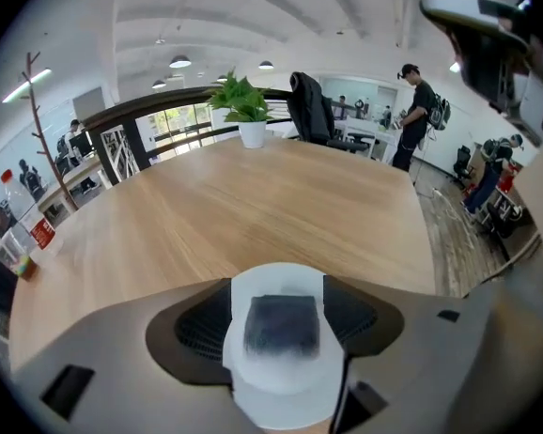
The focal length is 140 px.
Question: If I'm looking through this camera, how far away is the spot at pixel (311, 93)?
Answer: 81.5 cm.

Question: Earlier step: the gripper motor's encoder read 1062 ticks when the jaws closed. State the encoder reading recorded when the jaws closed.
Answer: The encoder read 1062 ticks when the jaws closed.

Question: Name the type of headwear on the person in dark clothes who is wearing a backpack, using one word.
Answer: Cap

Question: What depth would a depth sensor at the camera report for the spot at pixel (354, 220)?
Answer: 22.3 cm.

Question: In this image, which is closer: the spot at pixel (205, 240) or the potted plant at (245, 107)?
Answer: The spot at pixel (205, 240).

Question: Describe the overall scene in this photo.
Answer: A wide-angle view looks across a light wooden tabletop in a bright, open office-like room with white walls and hanging lamps. A leafy plant in a white pot stands at the far side of the table, and a bottle with a red label is at the left. People are standing in the background on the right, and part of a gripper fills the foreground.

